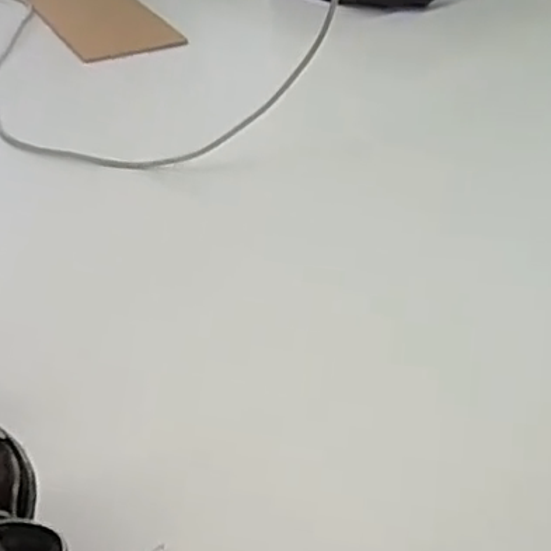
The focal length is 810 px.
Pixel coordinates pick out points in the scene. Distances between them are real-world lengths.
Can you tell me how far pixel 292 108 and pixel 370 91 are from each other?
193mm

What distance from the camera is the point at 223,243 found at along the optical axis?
103.3cm

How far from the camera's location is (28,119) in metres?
1.151

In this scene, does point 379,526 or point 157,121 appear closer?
point 379,526

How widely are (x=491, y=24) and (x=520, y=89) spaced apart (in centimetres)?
33.5

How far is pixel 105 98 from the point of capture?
1.218 m

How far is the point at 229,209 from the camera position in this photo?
3.418ft

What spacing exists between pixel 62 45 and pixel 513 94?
2.451 feet

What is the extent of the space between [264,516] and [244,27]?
3.325 ft

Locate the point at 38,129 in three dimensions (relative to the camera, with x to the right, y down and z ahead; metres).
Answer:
(-0.342, -0.210, 1.142)

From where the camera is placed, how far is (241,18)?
5.177ft

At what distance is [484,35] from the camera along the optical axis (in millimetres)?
1567

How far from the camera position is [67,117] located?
1.171 meters

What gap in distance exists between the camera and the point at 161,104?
3.928 ft

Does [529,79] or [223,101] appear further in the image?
[529,79]

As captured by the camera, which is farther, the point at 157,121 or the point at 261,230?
the point at 157,121

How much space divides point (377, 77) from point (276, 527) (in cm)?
74.0

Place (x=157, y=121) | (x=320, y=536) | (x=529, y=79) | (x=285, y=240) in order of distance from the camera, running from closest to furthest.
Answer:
1. (x=320, y=536)
2. (x=285, y=240)
3. (x=157, y=121)
4. (x=529, y=79)

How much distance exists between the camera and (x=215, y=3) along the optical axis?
5.379 feet

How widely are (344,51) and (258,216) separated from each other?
1.481 feet

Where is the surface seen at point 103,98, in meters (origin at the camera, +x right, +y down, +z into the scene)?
(-0.263, -0.270, 1.216)

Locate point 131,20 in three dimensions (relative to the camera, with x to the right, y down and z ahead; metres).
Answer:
(-0.264, -0.467, 1.452)

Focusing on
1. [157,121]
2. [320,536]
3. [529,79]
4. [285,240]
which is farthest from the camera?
[529,79]
